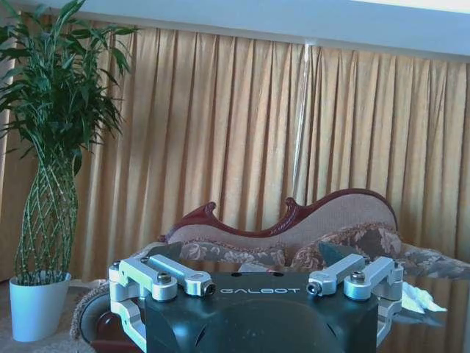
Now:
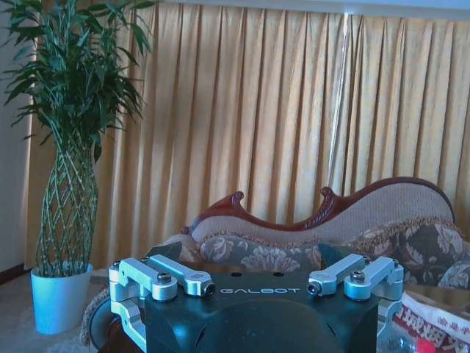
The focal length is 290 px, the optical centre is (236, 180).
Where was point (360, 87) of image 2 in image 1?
[319, 109]
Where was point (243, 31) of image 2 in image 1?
[215, 56]
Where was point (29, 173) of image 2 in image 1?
[3, 185]
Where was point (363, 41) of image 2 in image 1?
[321, 68]
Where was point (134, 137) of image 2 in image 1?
[112, 151]
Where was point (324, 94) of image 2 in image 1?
[289, 114]
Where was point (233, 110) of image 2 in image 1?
[206, 127]
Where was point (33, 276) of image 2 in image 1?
[12, 285]
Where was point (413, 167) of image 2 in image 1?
[366, 179]
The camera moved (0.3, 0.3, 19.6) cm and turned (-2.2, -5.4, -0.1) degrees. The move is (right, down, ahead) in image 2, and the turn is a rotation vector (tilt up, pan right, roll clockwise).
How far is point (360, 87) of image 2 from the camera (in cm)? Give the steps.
Same point in image 1: (319, 109)
Lens distortion: small
Corrected for the turn = (319, 109) rotated by (2.2, 5.4, 0.1) degrees = (351, 95)
Disparity in x = 351 − 360 = -9 px, too small to triangulate
Depth by eye ≈ 233.8 cm
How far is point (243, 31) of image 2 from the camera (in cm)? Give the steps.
Same point in image 1: (215, 56)
Lens distortion: small
Corrected for the turn = (215, 56) rotated by (2.2, 5.4, 0.1) degrees = (242, 43)
Disparity in y = 43 − 31 = 12 px
Pixels from centre = 43 − 180 = -137 px
Depth = (focal length × move down − pixels from centre × move ahead) ÷ disparity = (290 × 0.3 − (-137) × 19.6) ÷ 12 = (87 − (-2685.2)) ÷ 12 = 2772.2 ÷ 12 = 231.0 cm
